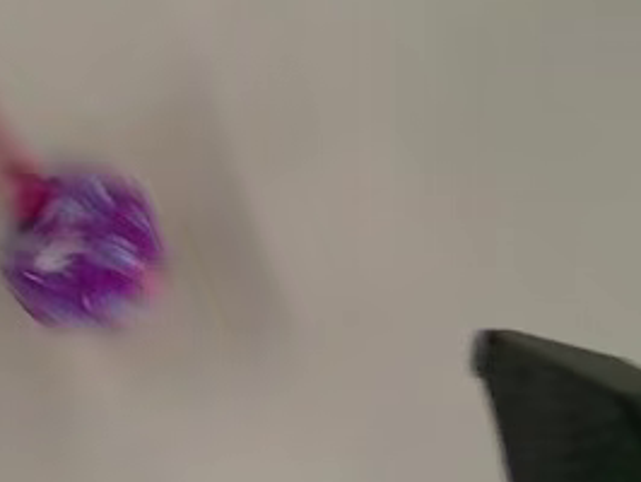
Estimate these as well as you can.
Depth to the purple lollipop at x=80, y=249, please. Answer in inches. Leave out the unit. 5.4
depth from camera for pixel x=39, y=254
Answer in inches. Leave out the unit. 5.4
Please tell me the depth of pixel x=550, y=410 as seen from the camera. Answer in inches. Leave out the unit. 3.6
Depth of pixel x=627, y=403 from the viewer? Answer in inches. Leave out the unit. 3.1
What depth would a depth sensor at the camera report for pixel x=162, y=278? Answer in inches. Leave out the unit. 5.6
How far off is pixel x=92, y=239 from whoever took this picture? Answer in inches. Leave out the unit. 5.5
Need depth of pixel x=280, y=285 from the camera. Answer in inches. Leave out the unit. 5.7
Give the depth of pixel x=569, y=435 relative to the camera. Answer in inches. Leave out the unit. 3.4
